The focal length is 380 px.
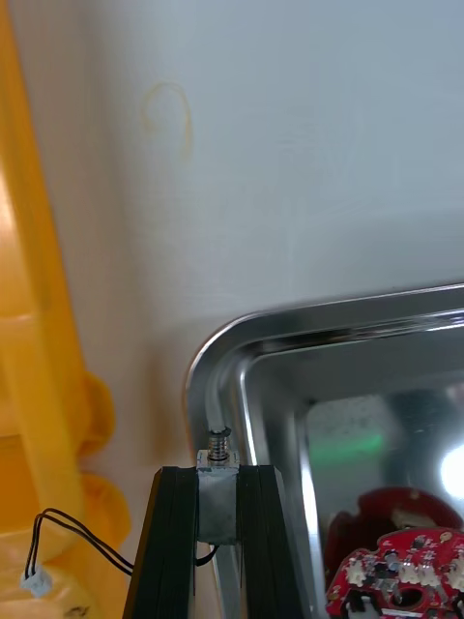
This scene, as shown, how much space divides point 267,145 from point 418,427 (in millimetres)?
164

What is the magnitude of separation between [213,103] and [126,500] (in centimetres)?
21.0

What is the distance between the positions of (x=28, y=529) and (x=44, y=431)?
1.63 inches

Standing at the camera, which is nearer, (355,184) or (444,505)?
(355,184)

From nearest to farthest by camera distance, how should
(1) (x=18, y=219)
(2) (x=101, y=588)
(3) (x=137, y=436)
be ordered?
(1) (x=18, y=219), (2) (x=101, y=588), (3) (x=137, y=436)

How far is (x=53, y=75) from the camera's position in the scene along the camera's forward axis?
171mm

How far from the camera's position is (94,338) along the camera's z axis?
19.3 centimetres

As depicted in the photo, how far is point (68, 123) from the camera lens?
174 mm

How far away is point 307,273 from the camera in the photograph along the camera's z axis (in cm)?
18.7

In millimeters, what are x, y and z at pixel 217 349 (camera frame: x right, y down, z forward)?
(-2, 21, 162)

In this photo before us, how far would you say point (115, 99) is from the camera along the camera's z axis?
173 mm

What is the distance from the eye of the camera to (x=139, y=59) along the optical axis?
0.17m

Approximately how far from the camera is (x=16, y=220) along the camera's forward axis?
11.5 centimetres

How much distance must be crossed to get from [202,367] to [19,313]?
0.244ft

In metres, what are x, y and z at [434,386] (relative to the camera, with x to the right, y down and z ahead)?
(0.110, 0.045, 0.197)

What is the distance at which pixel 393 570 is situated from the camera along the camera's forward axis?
0.20m

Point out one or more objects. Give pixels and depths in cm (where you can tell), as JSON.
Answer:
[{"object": "black cable", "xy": [85, 531]}, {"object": "metal tray", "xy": [291, 325], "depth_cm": 16.0}]
